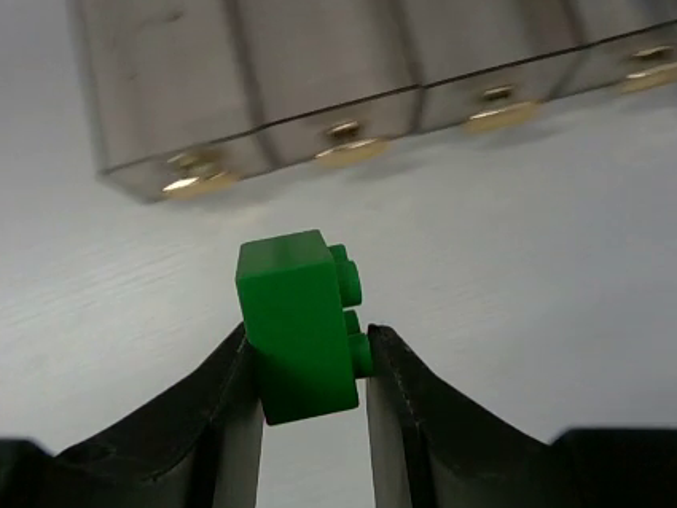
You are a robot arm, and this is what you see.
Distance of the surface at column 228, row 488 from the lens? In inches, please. 3.5 inches
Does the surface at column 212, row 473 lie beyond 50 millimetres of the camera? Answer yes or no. yes
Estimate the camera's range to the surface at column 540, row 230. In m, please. 0.343 metres
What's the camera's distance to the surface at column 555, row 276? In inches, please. 13.3 inches
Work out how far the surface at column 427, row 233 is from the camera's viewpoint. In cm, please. 34.5 centimetres
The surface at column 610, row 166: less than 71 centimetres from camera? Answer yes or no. yes
